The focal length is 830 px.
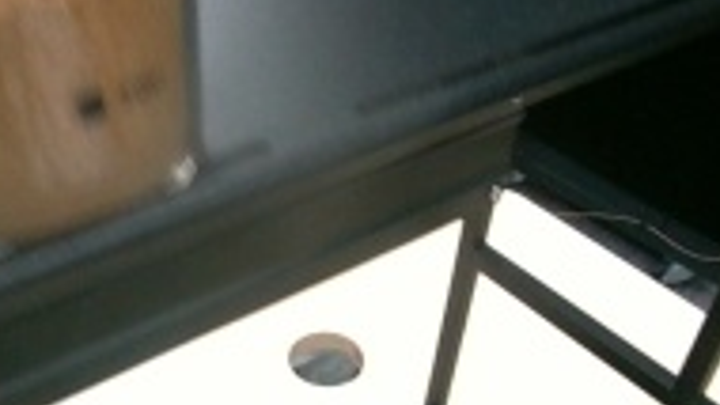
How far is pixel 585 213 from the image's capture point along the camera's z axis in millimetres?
615

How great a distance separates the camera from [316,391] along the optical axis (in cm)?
45.2

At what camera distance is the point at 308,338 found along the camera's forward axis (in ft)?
1.593

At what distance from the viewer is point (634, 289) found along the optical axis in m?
0.553

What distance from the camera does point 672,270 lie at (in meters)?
0.573

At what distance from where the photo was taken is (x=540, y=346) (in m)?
0.500

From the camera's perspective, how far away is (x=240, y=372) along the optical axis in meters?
0.457

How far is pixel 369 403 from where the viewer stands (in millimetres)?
450
